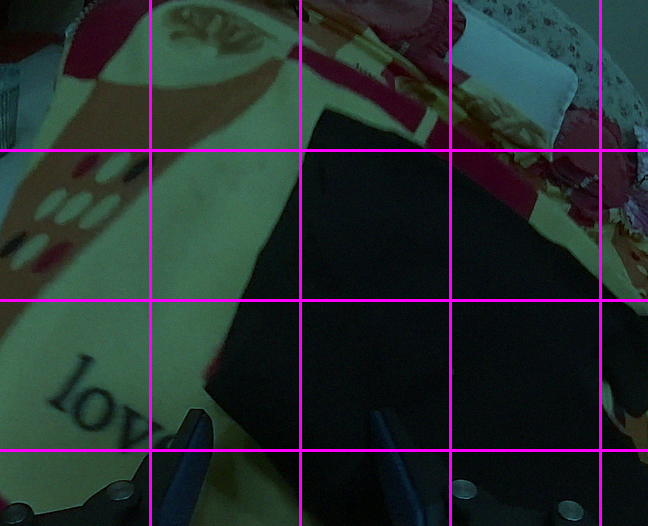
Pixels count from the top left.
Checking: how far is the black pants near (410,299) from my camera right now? ~20.9 cm.
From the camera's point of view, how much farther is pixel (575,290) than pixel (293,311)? ~10.4 cm.
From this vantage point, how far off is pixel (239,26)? ~44.1 cm.
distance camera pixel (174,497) ~7.4 cm.
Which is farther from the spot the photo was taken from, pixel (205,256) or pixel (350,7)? Pixel (350,7).
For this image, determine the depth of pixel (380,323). ~19.2 cm.
